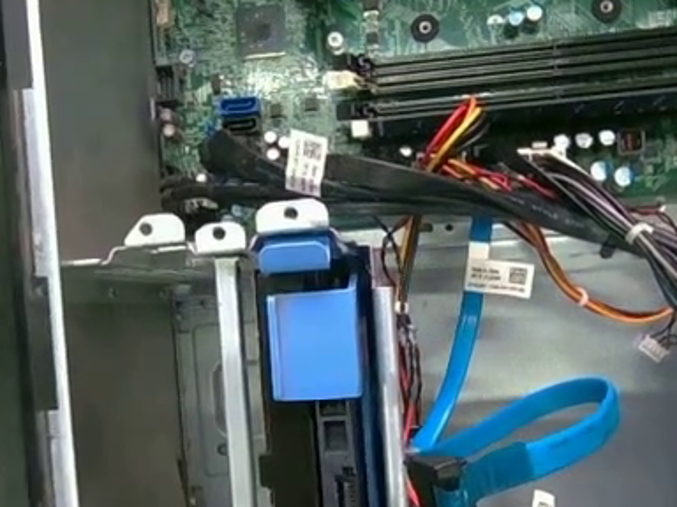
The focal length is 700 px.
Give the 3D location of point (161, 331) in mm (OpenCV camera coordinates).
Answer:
(-78, 35, 303)

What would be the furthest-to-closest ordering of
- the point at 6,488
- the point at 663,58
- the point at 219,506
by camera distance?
the point at 219,506, the point at 663,58, the point at 6,488

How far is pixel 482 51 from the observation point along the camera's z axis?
0.303 m

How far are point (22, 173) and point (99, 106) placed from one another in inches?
3.32

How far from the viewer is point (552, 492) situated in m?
0.311

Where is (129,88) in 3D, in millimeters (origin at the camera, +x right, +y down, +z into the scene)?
(-82, -64, 276)

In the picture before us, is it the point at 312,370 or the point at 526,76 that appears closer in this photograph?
the point at 312,370

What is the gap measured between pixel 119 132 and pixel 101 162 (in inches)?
1.04

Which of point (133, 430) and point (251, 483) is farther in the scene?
point (133, 430)

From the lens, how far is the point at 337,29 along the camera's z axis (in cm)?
31.4

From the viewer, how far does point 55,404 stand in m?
0.160

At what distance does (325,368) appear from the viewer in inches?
6.52

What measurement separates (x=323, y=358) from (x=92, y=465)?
9.4cm

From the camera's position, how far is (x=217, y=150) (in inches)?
10.46

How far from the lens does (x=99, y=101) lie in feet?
0.794

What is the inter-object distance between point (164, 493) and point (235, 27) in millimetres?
204

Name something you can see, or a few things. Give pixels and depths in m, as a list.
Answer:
- disk (323, 456): 0.170 m

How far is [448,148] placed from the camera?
0.244 meters
